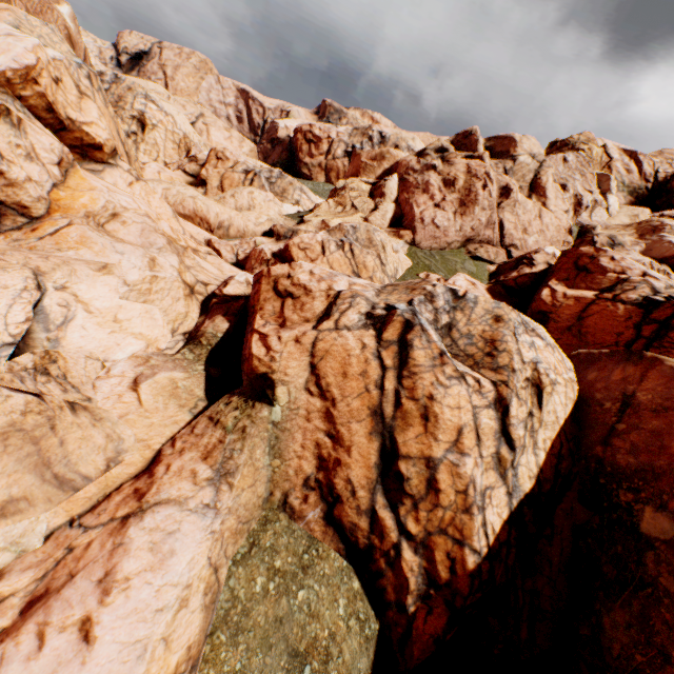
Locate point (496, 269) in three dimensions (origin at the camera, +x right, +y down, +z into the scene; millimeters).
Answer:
(10038, -4274, 21203)

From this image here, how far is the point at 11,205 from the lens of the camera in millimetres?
11617

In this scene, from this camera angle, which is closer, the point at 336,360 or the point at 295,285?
the point at 336,360

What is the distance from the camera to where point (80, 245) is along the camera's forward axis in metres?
11.7

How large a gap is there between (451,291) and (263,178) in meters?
34.1

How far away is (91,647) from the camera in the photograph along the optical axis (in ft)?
18.9

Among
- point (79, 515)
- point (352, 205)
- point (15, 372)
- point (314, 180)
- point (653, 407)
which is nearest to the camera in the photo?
point (79, 515)

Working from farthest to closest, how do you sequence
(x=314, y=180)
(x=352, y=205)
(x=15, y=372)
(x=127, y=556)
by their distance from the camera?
(x=314, y=180) → (x=352, y=205) → (x=15, y=372) → (x=127, y=556)

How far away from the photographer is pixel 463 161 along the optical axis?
2325 centimetres

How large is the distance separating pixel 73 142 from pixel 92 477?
14.4m

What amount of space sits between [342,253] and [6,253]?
12561 millimetres

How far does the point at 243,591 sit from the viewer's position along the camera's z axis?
26.2 feet

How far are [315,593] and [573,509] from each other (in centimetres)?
817

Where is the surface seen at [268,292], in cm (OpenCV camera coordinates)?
(-251, -163, 1225)

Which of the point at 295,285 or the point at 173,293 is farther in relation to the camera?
the point at 173,293

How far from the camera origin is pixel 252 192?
2372 cm

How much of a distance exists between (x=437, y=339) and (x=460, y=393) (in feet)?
5.54

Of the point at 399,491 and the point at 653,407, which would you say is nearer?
the point at 399,491

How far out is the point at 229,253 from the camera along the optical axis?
1898 cm

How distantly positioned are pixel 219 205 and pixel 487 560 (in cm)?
2097

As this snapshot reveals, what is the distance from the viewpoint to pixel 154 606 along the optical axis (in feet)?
21.2

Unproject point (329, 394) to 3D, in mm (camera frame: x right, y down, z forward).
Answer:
(-233, 1692, 9938)

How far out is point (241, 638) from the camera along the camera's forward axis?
7.34m
